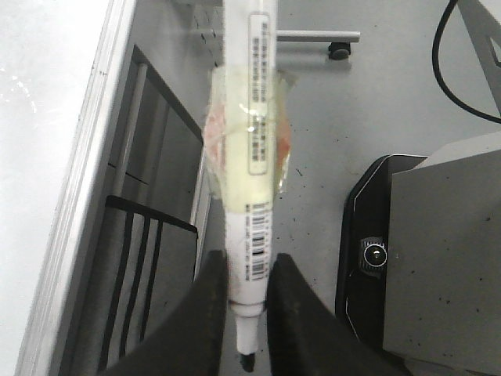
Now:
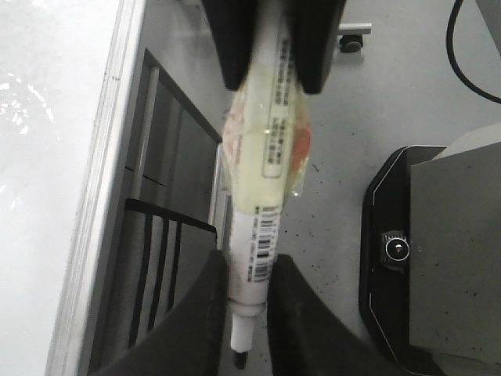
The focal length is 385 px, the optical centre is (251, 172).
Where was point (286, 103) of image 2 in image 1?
moved
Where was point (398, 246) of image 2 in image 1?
[376, 252]
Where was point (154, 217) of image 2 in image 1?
[135, 215]
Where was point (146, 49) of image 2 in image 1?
[135, 45]
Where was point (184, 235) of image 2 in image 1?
[165, 234]
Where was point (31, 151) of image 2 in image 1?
[12, 143]
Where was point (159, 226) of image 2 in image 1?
[139, 225]
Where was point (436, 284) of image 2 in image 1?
[411, 291]
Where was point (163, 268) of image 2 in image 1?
[142, 266]
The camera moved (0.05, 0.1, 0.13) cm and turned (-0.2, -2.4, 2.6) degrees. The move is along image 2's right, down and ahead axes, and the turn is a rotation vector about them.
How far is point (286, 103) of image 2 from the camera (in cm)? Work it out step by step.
Match in image 1: it moved, so can't triangulate
Depth ≈ 10.3 cm
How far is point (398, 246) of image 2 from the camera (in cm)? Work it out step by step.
Match in image 1: (376, 252)
Lens distortion: small
Without the rotation = (376, 252) rotated by (0.2, 2.4, -2.6) degrees = (398, 246)
Shift in x = 398 − 398 = 0 px, too small to triangulate
Depth ≈ 83.0 cm
